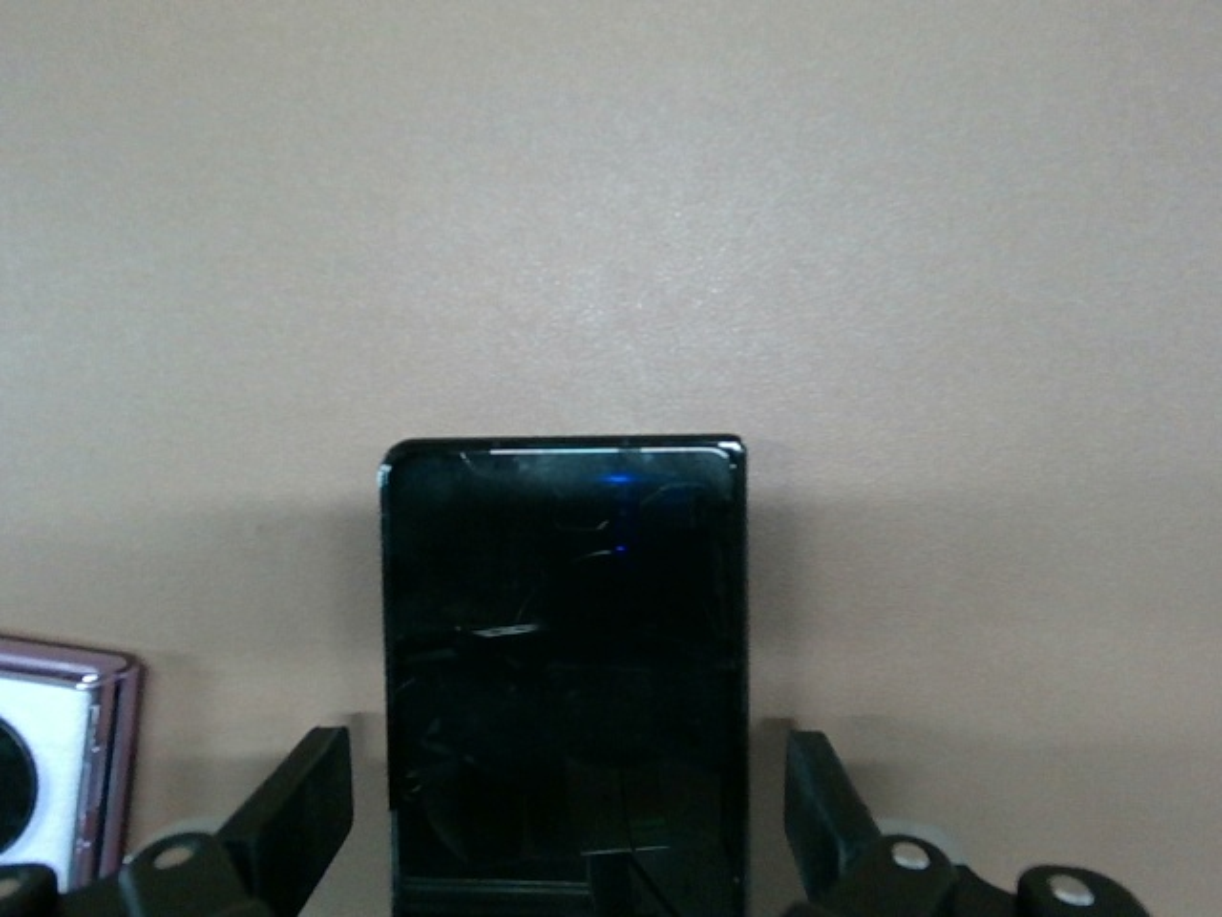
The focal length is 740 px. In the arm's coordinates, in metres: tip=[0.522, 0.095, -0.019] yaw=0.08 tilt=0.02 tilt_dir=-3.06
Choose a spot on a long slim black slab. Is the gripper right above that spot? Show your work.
Long slim black slab: at (566, 648)
Spot straight below the gripper: (570, 746)
Gap right in the image ≈ 0.002 m
Gap up in the image ≈ 0.030 m
Image right, in the arm's axes = (cos(yaw), sin(yaw)) = (cos(0.08), sin(0.08)) = (0.997, 0.080)
Image up, in the arm's axes = (-sin(yaw), cos(yaw)) = (-0.080, 0.997)
Move = gap right * image right + gap up * image up = 0.002 * (0.997, 0.080) + 0.030 * (-0.080, 0.997) = (0.000, 0.030) m
Goal = tip + move = (0.522, 0.095) + (0.000, 0.030) = (0.522, 0.125) m
Distance to move = sqrt(0.000^2 + 0.030^2) = 0.030 m
Lined up (within 0.02 m)? 0.030 >= 0.02, so no
